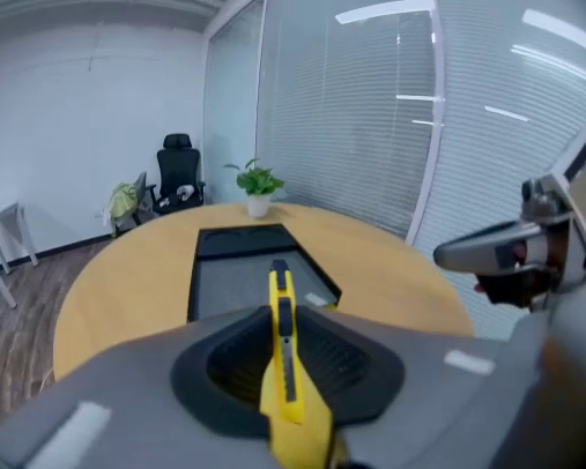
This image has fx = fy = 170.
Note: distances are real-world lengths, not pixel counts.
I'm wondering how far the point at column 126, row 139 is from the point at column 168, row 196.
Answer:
My estimate is 86.8 centimeters.
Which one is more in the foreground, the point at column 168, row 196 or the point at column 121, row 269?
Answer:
The point at column 121, row 269 is nearer.
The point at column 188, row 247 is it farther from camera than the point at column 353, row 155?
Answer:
No.
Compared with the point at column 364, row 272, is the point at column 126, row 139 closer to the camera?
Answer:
No.
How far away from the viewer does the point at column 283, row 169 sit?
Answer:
It's 106.1 centimeters away.
